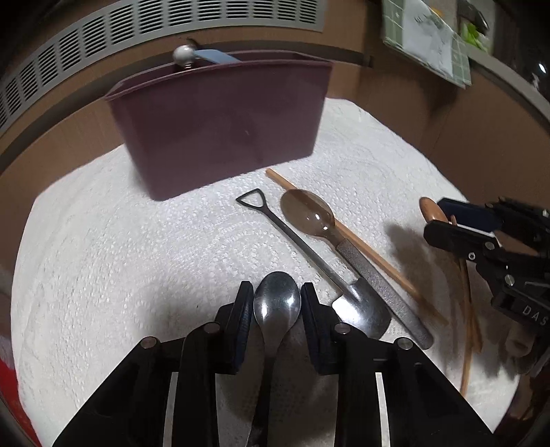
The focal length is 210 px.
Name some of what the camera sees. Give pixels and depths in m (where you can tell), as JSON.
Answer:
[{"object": "wooden chopstick", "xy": [361, 248], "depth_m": 0.148}, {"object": "translucent brown spoon", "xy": [309, 213], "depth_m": 0.162}, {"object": "maroon bin", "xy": [223, 131], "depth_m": 0.145}, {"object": "shovel-shaped metal spoon", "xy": [309, 251], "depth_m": 0.144}, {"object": "white lace cloth", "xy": [120, 258]}]

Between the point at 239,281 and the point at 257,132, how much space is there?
0.117 metres

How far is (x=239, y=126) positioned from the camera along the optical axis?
0.485ft

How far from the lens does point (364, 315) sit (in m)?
0.119

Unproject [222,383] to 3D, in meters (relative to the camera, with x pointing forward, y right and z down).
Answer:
(0.092, -0.030, 0.083)

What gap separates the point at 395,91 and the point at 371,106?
10.0cm

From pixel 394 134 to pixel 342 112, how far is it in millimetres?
92

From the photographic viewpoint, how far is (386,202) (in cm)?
18.0

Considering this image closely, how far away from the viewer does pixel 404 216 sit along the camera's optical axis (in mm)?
172

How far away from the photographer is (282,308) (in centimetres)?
11.3

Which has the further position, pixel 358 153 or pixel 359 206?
pixel 358 153

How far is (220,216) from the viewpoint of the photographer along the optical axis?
15.8 centimetres

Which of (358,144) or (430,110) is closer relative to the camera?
(358,144)

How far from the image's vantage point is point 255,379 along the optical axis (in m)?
0.095

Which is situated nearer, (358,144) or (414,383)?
(414,383)

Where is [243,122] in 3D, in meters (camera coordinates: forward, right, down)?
(0.147, -0.025, -0.085)

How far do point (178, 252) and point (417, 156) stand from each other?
313mm

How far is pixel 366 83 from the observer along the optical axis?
33.4 centimetres
